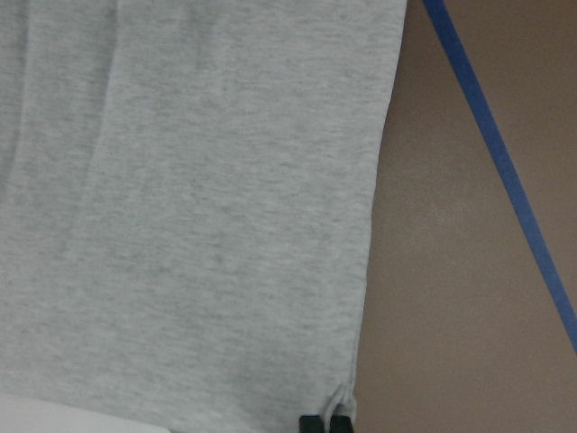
Figure out the depth difference between the spot at pixel x=421, y=25 and the closer spot at pixel x=352, y=327
[A] 3.1 cm
[B] 1.9 cm
A
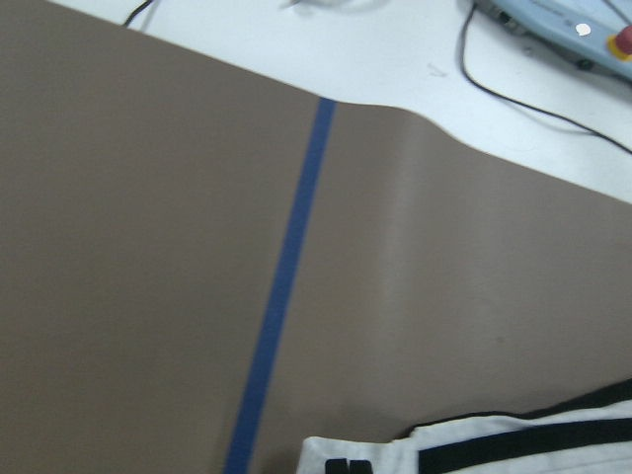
Figure out the depth difference between the spot at pixel x=558, y=288 and the closer spot at pixel x=250, y=366
[A] 28.9 cm
[B] 17.5 cm
[C] 6.4 cm
[D] 10.6 cm
C
